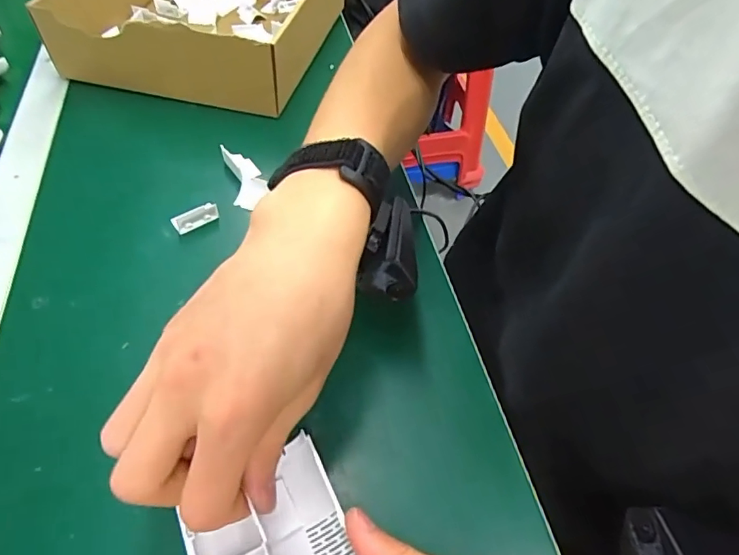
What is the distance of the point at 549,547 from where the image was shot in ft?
0.866

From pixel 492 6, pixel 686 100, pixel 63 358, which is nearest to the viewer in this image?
pixel 686 100

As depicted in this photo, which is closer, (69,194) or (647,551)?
(647,551)

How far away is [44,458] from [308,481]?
0.479 feet

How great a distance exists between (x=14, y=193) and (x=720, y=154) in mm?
446

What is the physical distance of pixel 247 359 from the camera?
0.196 metres

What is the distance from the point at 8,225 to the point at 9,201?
0.084 feet

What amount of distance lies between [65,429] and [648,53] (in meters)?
0.333

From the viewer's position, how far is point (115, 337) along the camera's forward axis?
1.025ft

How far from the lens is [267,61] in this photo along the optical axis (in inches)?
15.83

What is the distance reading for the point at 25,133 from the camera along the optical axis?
16.10 inches

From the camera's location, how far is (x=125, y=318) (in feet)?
1.062

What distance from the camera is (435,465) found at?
30.1cm

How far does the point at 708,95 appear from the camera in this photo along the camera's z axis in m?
0.175

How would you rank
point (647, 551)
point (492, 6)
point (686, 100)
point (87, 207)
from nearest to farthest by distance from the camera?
point (686, 100)
point (647, 551)
point (492, 6)
point (87, 207)

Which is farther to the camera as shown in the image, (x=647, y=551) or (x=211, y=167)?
(x=211, y=167)

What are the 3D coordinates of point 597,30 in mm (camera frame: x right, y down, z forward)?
(92, -101, 207)

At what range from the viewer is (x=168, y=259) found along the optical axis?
0.354m

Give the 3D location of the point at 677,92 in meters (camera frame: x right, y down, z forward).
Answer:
(0.109, -0.066, 0.185)

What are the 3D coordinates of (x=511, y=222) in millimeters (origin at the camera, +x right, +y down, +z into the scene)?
(90, -36, 332)

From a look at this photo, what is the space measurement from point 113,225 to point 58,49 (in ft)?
0.691

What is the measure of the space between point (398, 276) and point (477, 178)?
112.9 centimetres

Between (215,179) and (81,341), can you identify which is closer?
(81,341)
